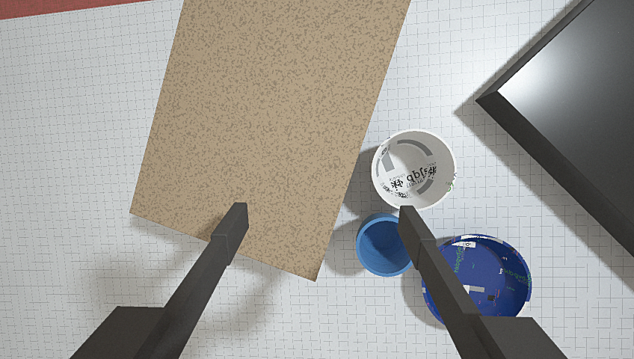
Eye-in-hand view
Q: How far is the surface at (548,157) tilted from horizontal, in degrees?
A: 90
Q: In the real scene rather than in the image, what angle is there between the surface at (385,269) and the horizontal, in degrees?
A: 88
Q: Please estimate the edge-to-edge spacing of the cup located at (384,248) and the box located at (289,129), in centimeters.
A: 2.2
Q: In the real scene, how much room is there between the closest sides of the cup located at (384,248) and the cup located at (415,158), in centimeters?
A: 0.8
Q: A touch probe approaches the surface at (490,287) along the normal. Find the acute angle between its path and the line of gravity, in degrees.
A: 0
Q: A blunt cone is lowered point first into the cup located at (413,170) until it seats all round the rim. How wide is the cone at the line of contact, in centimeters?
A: 6.5
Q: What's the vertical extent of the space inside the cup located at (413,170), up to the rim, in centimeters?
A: 4.8
